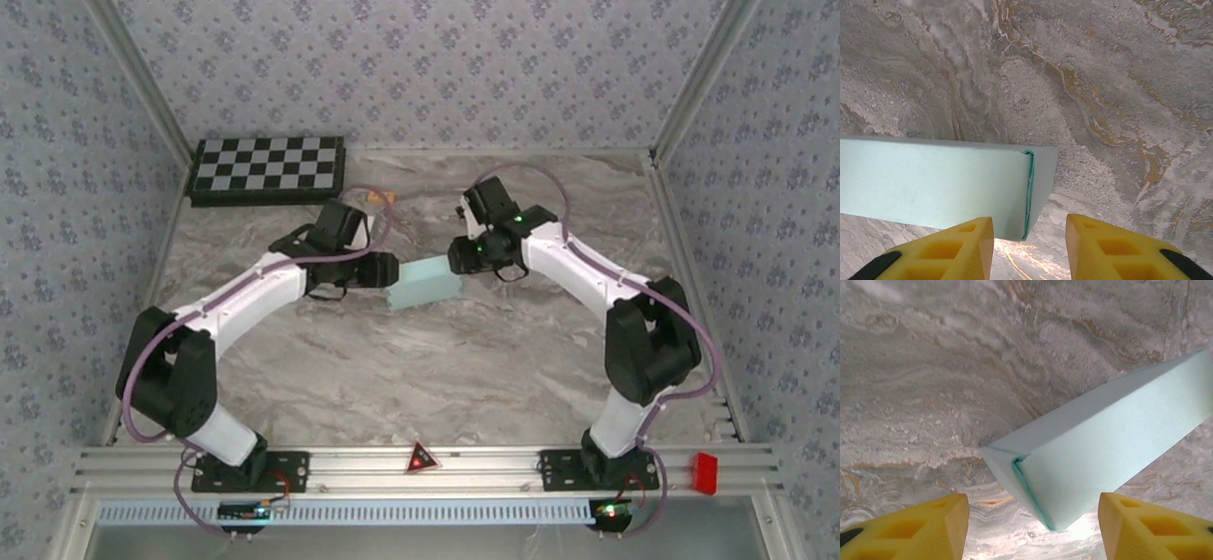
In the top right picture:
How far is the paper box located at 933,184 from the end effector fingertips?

approx 5.0 cm

